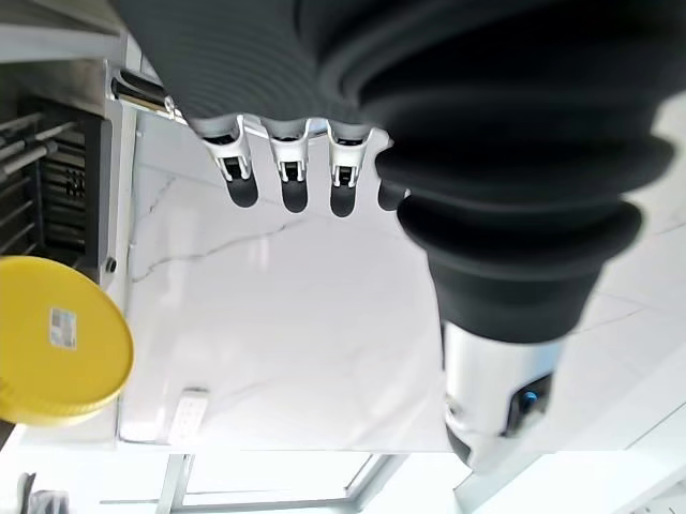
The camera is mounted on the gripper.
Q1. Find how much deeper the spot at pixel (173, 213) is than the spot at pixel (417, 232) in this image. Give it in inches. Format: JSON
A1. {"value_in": 20.1}

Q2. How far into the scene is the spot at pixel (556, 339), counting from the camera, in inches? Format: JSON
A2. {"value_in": 3.2}

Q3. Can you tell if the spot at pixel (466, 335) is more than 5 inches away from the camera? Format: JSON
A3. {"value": false}

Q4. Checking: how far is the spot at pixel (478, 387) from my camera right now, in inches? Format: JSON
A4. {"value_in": 3.9}

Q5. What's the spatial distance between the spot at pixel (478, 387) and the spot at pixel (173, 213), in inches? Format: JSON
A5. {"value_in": 24.3}

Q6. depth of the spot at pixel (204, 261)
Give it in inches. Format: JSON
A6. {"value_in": 25.6}

